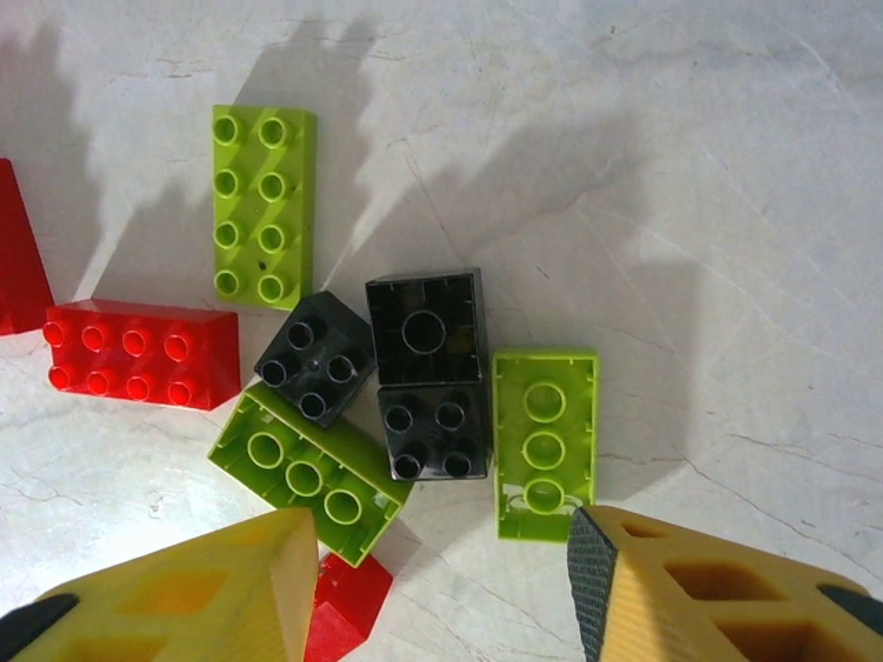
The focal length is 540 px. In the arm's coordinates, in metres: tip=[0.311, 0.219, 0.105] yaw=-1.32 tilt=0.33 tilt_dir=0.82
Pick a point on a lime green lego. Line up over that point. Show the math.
Lime green lego: at (265, 145)
Spot straight below the gripper: (486, 405)
Offset right in the image ≈ -0.068 m
Offset up in the image ≈ 0.078 m
Image right, in the arm's axes = (cos(yaw), sin(yaw)) = (cos(-1.32), sin(-1.32)) = (0.248, -0.969)
Image up, in the arm's axes = (-sin(yaw), cos(yaw)) = (0.969, 0.248)
Move = offset right · image right + offset up · image up = -0.068 · (0.248, -0.969) + 0.078 · (0.969, 0.248) = (0.059, 0.085) m
Target = tip + move = (0.311, 0.219) + (0.059, 0.085) = (0.370, 0.304) m
Length of the move = √(0.059² + 0.085²) = 0.103 m
Already lined up (within 0.02 m)? 0.103 ≥ 0.02, so no
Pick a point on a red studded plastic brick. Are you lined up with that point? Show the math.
Red studded plastic brick: at (160, 355)
Spot straight below the gripper: (486, 405)
Offset right in the image ≈ -0.110 m
Offset up in the image ≈ 0.012 m
Image right, in the arm's axes = (cos(yaw), sin(yaw)) = (cos(-1.32), sin(-1.32)) = (0.248, -0.969)
Image up, in the arm's axes = (-sin(yaw), cos(yaw)) = (0.969, 0.248)
Move = offset right · image right + offset up · image up = -0.110 · (0.248, -0.969) + 0.012 · (0.969, 0.248) = (-0.016, 0.110) m
Target = tip + move = (0.311, 0.219) + (-0.016, 0.110) = (0.295, 0.329) m
Length of the move = √((-0.016)² + 0.110²) = 0.111 m
Lined up (within 0.02 m)? 0.111 ≥ 0.02, so no
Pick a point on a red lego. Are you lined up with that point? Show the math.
Red lego: at (25, 295)
Spot straight below the gripper: (486, 405)
Offset right in the image ≈ -0.173 m
Offset up in the image ≈ 0.031 m
Image right, in the arm's axes = (cos(yaw), sin(yaw)) = (cos(-1.32), sin(-1.32)) = (0.248, -0.969)
Image up, in the arm's axes = (-sin(yaw), cos(yaw)) = (0.969, 0.248)
Move = offset right · image right + offset up · image up = -0.173 · (0.248, -0.969) + 0.031 · (0.969, 0.248) = (-0.013, 0.175) m
Target = tip + move = (0.311, 0.219) + (-0.013, 0.175) = (0.298, 0.394) m
Length of the move = √((-0.013)² + 0.175²) = 0.175 m
Lined up (within 0.02 m)? 0.175 ≥ 0.02, so no
